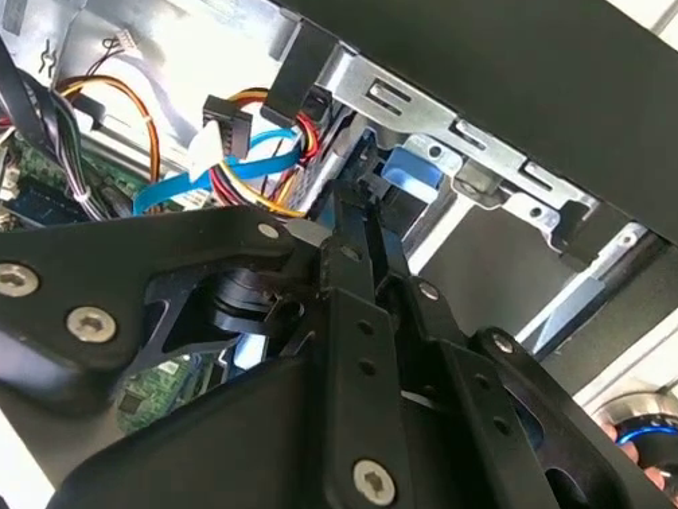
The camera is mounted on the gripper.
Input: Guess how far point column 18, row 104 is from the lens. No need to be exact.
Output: 7 inches
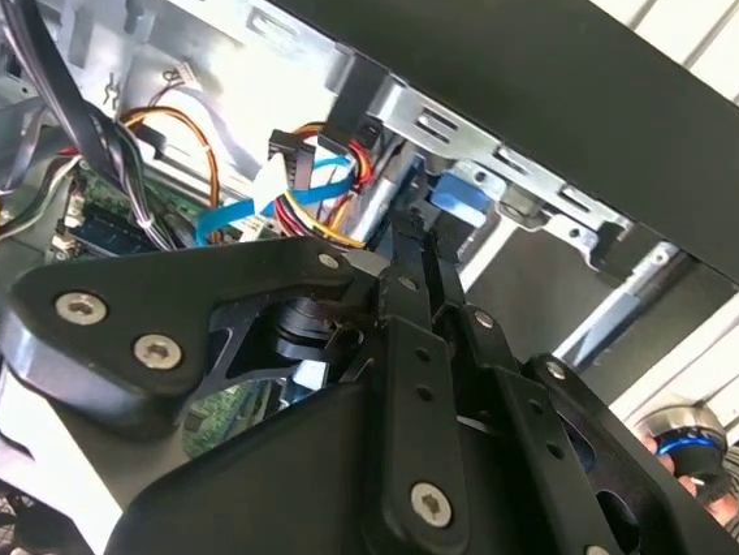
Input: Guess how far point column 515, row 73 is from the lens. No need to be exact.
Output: 5 inches
